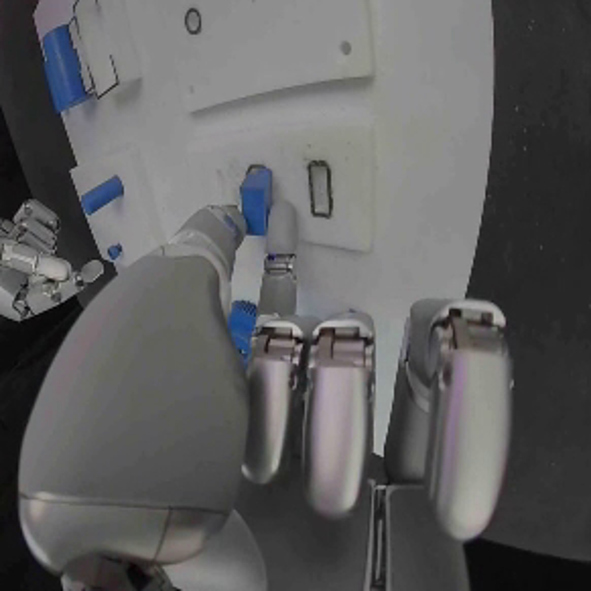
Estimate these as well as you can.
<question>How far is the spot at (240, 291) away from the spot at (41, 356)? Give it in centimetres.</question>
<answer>111.2 cm or so.</answer>
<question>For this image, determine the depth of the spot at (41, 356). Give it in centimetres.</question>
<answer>It's roughly 75.1 cm from the lens.</answer>
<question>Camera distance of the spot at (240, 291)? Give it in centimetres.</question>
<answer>Somewhere near 21.5 cm.</answer>
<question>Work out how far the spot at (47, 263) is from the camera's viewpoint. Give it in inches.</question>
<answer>It's 6.6 in away.</answer>
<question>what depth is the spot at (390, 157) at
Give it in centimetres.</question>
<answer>The depth is 11.9 cm.</answer>
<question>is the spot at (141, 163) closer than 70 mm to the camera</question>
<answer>No.</answer>
